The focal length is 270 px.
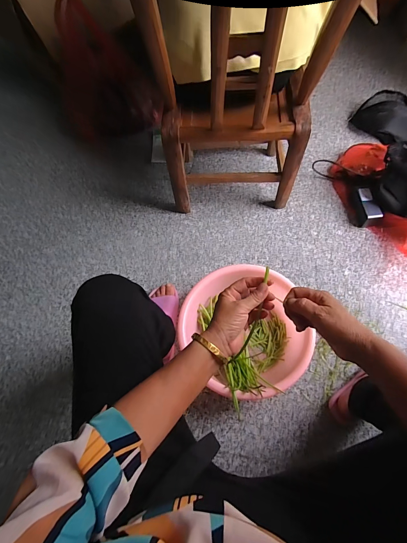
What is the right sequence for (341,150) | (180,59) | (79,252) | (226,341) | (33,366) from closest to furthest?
(226,341)
(180,59)
(33,366)
(79,252)
(341,150)

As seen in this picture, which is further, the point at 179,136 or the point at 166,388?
the point at 179,136

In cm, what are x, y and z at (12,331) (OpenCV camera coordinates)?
(-55.2, 17.5, 80.1)

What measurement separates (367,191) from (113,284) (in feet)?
2.686

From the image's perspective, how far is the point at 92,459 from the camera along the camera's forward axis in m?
0.266

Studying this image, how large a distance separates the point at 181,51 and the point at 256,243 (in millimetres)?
510

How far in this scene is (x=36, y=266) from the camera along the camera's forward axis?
2.927ft

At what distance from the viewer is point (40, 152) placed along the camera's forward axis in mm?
1139

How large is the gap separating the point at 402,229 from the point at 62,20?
1270 millimetres

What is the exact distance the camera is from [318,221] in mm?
885

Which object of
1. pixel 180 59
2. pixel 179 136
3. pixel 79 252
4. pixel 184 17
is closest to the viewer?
pixel 184 17

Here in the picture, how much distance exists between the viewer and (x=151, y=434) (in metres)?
0.306

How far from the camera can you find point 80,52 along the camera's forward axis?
3.261 ft

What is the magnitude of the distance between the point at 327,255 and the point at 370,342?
568 millimetres

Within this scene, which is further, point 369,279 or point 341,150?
point 341,150

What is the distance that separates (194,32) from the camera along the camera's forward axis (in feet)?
1.797

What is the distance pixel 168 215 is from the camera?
0.943 metres

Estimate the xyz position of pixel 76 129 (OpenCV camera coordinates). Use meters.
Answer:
(-0.518, -0.575, 1.147)

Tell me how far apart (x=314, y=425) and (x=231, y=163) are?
0.871 m

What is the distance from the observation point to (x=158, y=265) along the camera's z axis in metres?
0.863

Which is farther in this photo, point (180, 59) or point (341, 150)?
point (341, 150)

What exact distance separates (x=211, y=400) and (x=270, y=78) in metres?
0.706

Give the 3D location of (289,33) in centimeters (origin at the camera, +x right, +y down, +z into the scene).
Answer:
(17.4, -48.0, 56.6)
